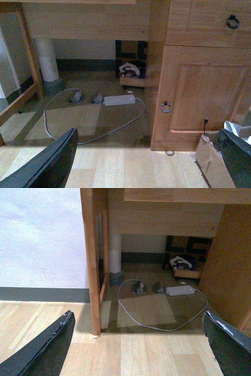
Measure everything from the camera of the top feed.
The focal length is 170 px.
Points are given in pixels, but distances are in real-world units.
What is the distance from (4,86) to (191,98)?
3.382 feet

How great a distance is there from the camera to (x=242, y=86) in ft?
2.172

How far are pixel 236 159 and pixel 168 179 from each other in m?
0.713

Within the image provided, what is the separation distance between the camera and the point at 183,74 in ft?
2.088

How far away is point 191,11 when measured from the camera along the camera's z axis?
0.533 m

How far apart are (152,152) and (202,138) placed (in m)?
0.234

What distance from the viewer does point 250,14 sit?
53.3cm

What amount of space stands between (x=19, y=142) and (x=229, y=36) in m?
1.012

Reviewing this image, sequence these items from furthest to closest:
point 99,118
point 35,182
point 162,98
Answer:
1. point 99,118
2. point 162,98
3. point 35,182

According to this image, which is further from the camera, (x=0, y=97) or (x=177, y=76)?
(x=0, y=97)

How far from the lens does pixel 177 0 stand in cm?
52.2

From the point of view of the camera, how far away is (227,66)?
618mm

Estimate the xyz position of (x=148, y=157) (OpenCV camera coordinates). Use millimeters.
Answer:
(107, 292, 792)

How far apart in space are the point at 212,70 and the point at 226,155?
0.608 metres

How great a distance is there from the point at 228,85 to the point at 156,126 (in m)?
0.332

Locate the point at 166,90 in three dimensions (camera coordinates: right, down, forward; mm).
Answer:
(160, -14, 671)

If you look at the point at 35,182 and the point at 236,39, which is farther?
the point at 236,39

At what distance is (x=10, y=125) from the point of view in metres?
0.943

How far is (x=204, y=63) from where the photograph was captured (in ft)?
2.022

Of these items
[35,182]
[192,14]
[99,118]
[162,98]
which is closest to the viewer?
[35,182]

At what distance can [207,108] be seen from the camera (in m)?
0.707

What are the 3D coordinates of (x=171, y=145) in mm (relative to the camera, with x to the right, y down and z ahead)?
(214, 243, 800)

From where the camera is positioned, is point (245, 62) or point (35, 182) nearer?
point (35, 182)
